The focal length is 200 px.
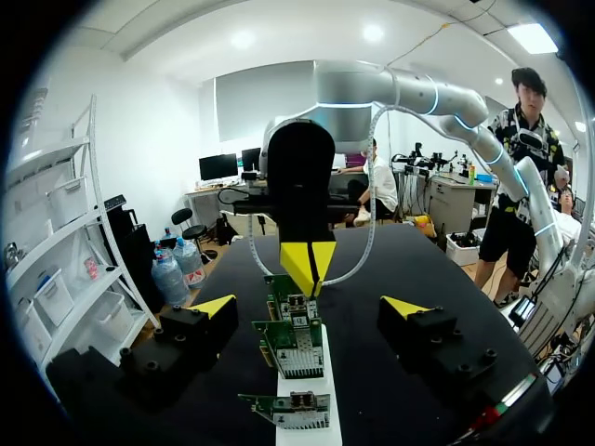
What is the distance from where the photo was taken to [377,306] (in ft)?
1.146

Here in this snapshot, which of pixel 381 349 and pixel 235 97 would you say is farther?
pixel 235 97

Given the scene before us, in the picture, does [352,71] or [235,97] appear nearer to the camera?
[352,71]

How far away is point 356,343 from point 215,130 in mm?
3306

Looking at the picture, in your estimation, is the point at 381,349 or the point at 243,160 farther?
the point at 243,160

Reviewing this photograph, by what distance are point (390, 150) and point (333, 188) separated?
1.201m

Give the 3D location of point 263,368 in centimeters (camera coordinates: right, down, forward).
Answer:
(-6.8, 22.1, 24.3)

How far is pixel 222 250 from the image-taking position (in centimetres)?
231.4

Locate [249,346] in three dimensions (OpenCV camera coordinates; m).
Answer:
(-0.100, 0.207, 0.285)

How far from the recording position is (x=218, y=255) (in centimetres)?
217.0

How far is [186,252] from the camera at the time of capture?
58.11 inches

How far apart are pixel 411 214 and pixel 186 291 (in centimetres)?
265.8

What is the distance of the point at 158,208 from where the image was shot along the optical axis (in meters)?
1.767

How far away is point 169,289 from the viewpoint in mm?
1275

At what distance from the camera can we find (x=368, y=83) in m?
0.230

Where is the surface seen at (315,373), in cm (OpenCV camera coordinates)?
(1.1, 18.6, 19.8)

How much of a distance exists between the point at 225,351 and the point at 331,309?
0.216 meters

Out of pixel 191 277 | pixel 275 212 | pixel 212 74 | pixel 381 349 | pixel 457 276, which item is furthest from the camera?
pixel 212 74

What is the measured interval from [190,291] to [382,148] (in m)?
3.218

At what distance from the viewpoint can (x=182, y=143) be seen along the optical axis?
2.183 metres

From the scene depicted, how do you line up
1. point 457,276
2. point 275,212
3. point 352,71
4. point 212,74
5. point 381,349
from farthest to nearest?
point 212,74, point 457,276, point 381,349, point 352,71, point 275,212

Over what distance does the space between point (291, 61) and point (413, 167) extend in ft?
7.832

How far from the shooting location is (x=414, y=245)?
544mm
